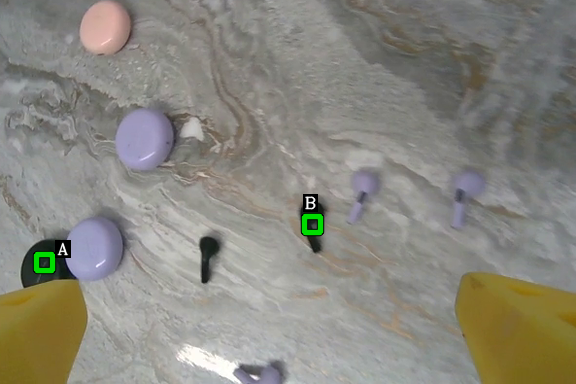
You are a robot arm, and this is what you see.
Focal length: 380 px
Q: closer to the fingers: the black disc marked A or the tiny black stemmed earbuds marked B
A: the tiny black stemmed earbuds
